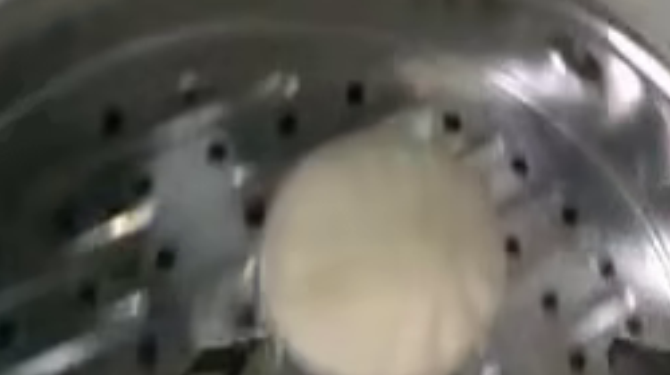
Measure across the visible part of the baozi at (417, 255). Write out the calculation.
Actual span ≈ 7.4 cm
Endpoints: (261, 255), (505, 255)
Span in the image = 505 − 261 = 244 px
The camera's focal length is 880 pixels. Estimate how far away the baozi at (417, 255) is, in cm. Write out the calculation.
Distance = focal length × actual span / span in the image = 880 × 7.4 / 244 = 26.7 cm
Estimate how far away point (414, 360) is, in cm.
25.3
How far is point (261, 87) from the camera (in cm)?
28.6
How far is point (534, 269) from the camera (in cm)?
30.0
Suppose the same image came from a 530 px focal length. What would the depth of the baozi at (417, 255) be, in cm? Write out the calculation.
Distance = focal length × actual span / span in the image = 530 × 7.4 / 244 = 16.1 cm
